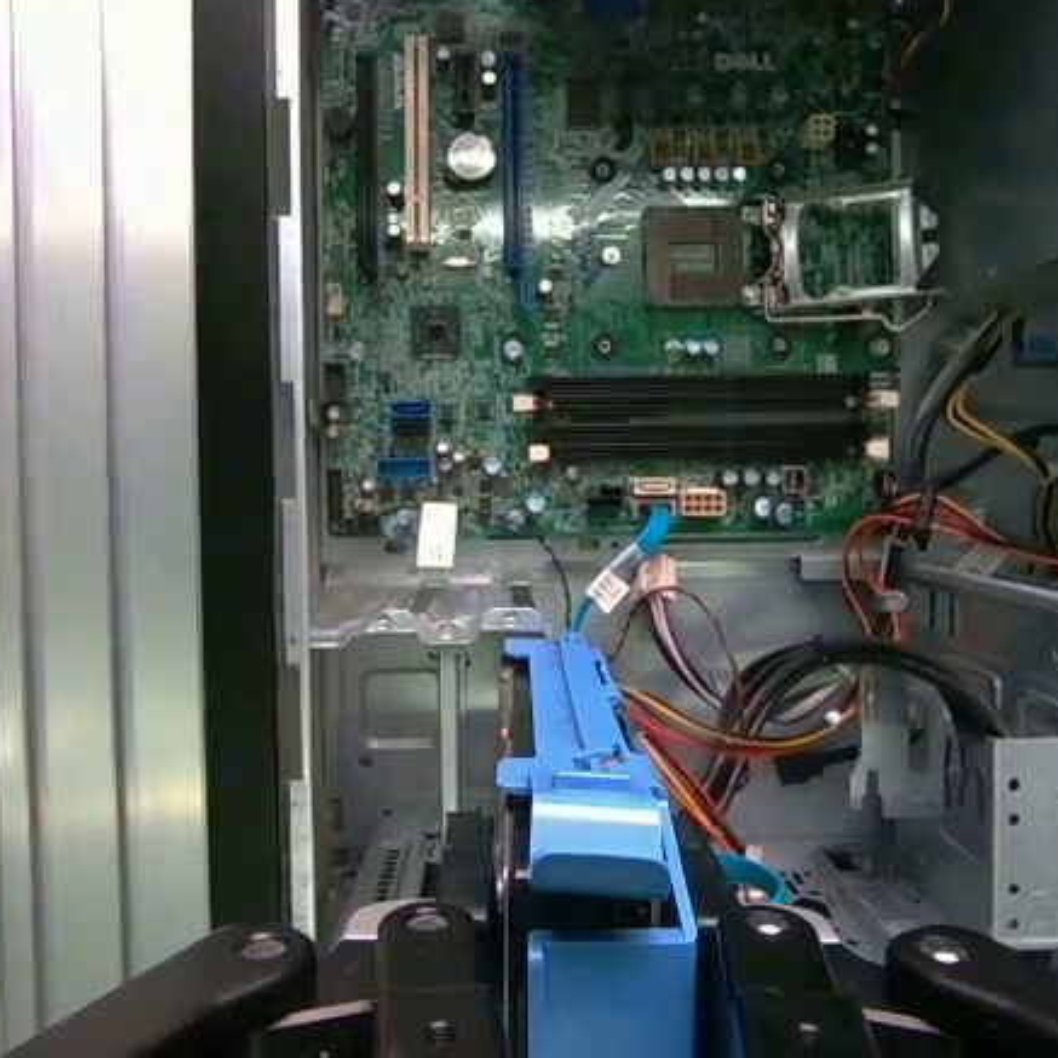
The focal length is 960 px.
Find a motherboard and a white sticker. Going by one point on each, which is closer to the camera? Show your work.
Motherboard: pixel (618, 240), depth ≈ 40.6 cm
White sticker: pixel (441, 514), depth ≈ 35.2 cm
Depths: 35.2 < 40.6
Answer: white sticker
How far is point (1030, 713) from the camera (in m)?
0.308
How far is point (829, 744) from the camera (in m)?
0.421
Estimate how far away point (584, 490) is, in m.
0.406
